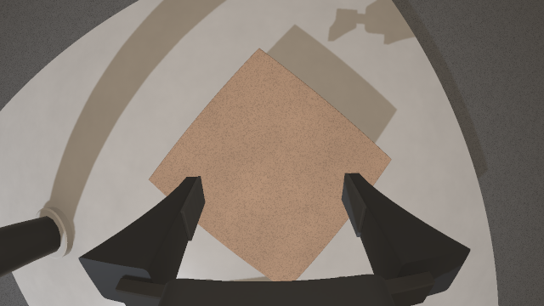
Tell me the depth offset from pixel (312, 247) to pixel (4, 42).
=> roughly 83.5 cm
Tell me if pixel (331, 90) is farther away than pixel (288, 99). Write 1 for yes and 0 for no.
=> 1
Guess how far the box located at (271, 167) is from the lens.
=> roughly 26.1 cm
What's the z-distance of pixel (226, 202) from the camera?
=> roughly 25.7 cm
